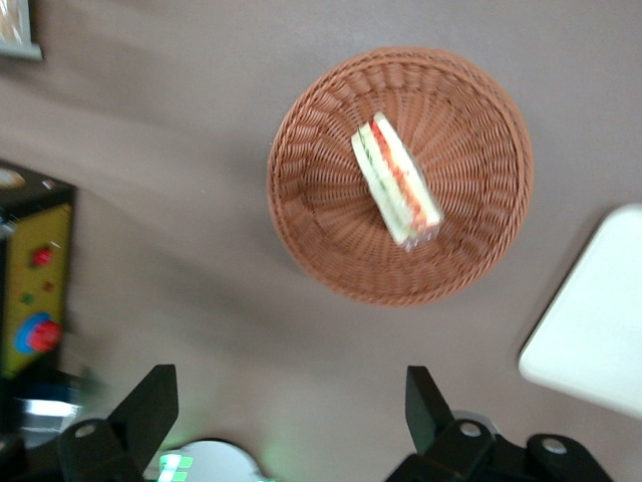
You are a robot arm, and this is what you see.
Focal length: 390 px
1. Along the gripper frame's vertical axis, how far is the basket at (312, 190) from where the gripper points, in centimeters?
It's 6.7 centimeters up in the gripper's frame.
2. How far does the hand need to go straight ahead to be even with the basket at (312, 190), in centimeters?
Around 34.5 centimeters forward.
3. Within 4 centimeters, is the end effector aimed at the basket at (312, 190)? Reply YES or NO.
NO
